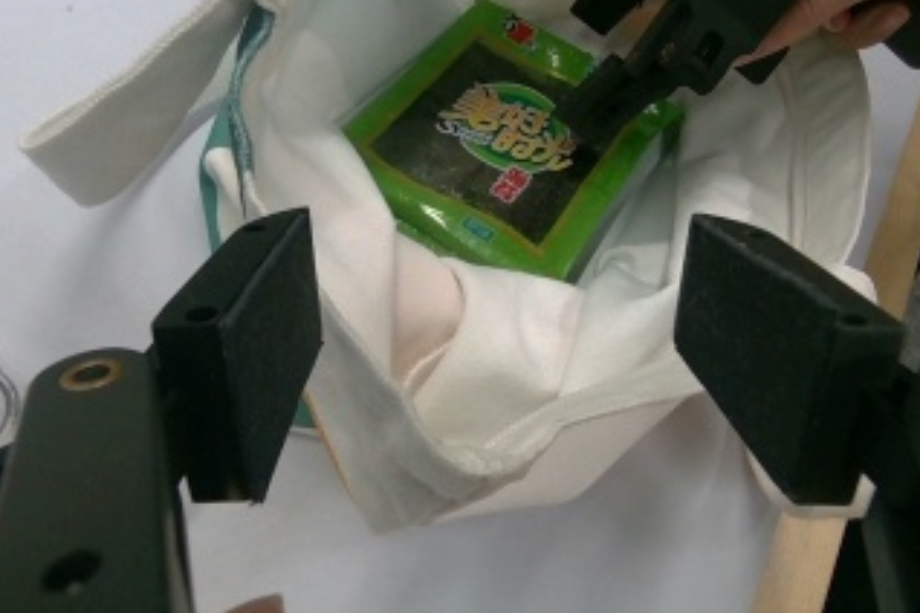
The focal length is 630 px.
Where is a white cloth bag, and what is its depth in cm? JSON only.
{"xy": [496, 377], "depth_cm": 18.9}
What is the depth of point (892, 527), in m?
0.070
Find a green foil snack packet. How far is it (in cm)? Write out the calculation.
Location: (501, 192)
Endpoints: (395, 80), (611, 215)
Size in pixels = sqrt((611 - 395)^2 + (215 - 80)^2) = 255 px
True size ≈ 10.8 cm
Depth = focal length * true size / size in pixels = 630 * 10.8 / 255 = 26.7 cm
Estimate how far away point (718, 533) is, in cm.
22.1
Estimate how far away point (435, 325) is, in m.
0.191
